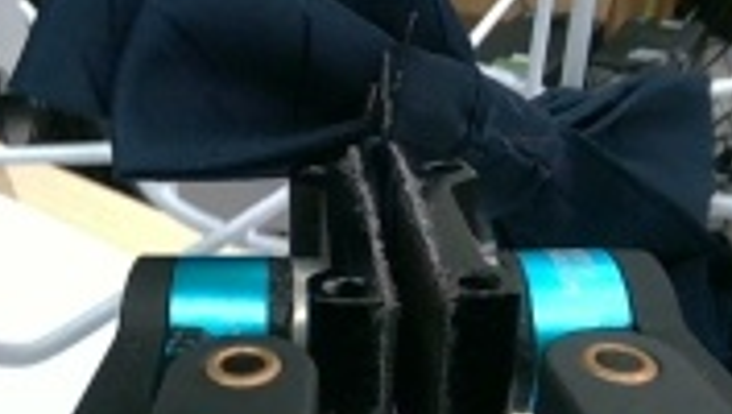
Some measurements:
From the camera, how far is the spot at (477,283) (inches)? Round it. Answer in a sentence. The camera sees the spot at (477,283) at a depth of 3 inches.
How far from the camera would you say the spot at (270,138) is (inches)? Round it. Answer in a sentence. The scene depth at the spot at (270,138) is 6 inches.
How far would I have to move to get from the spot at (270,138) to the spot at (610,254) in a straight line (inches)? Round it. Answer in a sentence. The segment joining the spot at (270,138) and the spot at (610,254) has a length of 3 inches.
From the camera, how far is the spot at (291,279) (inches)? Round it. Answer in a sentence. From the viewpoint of this photo, the spot at (291,279) is 4 inches away.
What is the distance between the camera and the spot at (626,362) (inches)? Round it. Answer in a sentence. The depth of the spot at (626,362) is 3 inches.
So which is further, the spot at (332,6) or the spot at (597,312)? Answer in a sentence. Of the two, the spot at (332,6) and the spot at (597,312), the farther is the spot at (332,6).
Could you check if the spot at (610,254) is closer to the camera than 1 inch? No.
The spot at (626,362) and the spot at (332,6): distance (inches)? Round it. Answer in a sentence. Measured point to point, the spot at (626,362) and the spot at (332,6) are 3 inches apart.
